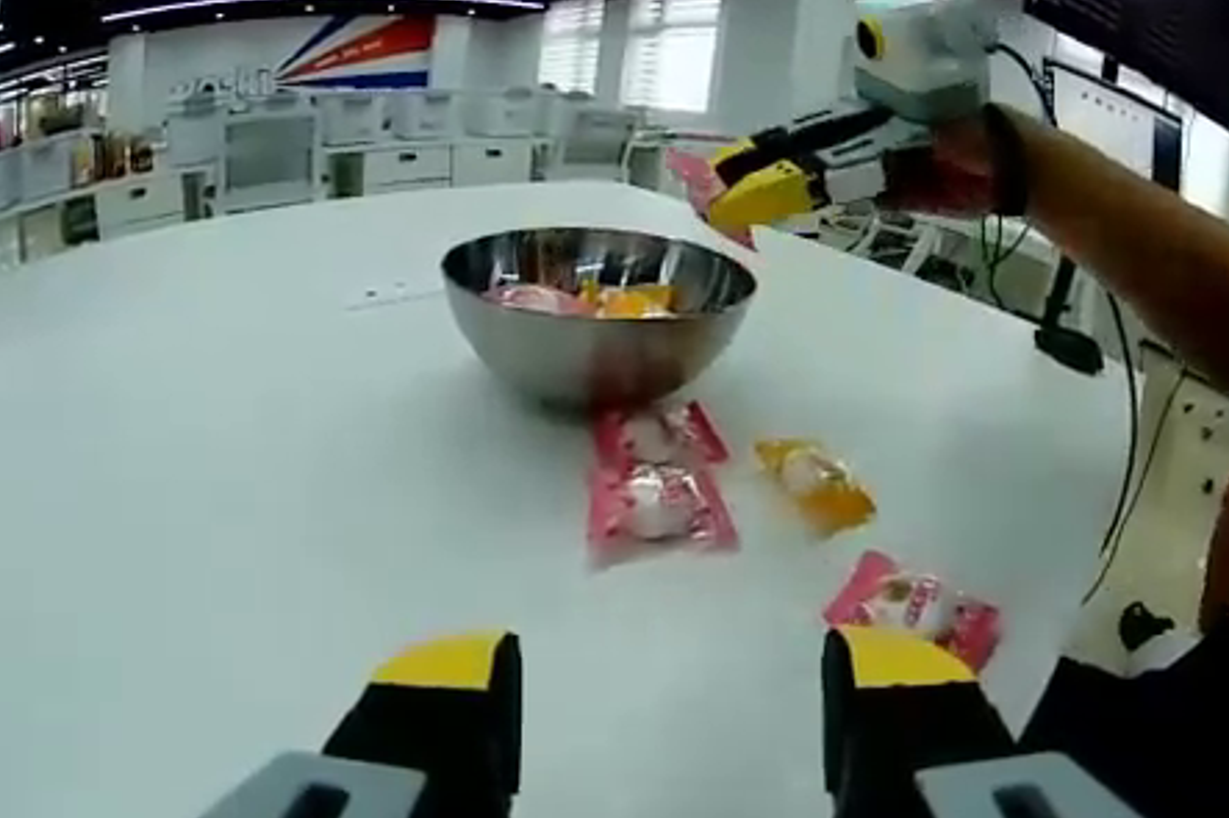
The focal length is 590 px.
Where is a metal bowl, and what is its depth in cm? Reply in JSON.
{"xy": [572, 361], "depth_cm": 30.0}
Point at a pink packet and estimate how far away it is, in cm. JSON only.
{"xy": [880, 597], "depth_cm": 22.3}
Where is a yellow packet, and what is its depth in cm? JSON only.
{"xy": [817, 483], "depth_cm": 30.0}
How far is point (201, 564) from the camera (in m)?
0.19
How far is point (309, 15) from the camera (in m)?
5.46
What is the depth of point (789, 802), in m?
0.15
